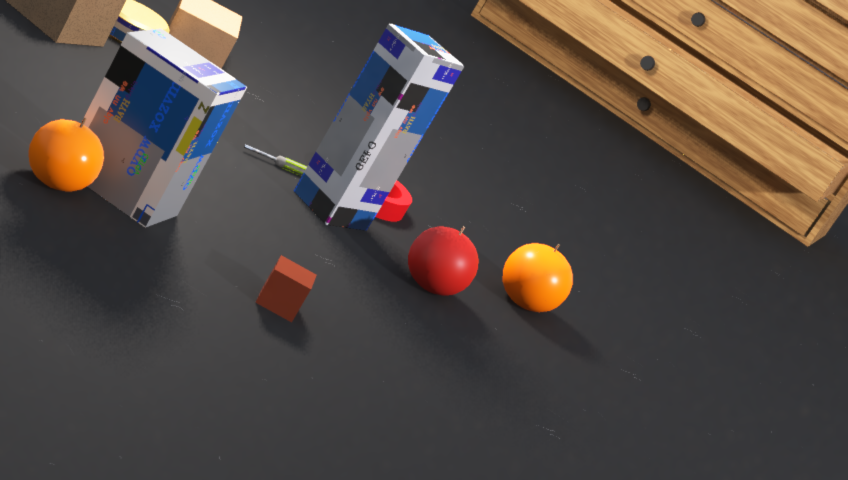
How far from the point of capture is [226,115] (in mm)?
1506

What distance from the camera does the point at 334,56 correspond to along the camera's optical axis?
2384 mm

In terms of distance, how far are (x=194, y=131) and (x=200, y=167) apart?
3.05 inches

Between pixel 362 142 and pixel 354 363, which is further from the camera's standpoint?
pixel 362 142

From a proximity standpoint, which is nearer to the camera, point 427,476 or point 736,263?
point 427,476

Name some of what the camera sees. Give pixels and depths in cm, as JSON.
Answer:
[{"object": "cube", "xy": [286, 288], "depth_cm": 147.4}]

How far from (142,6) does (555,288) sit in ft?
2.083

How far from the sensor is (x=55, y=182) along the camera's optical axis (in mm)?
1440

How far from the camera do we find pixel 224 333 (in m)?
1.392

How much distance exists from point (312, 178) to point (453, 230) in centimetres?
17.4

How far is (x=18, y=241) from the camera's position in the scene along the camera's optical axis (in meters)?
1.337

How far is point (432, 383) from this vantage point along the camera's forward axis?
5.033 ft

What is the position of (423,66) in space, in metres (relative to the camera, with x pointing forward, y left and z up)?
(1.691, 0.001, 0.188)

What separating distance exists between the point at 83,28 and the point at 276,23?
0.582 m

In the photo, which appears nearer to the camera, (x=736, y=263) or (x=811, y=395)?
(x=811, y=395)

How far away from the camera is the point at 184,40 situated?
198.2cm

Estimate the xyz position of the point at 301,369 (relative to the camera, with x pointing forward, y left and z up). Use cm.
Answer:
(141.0, 11.0, -11.7)

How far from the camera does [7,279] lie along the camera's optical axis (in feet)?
4.171
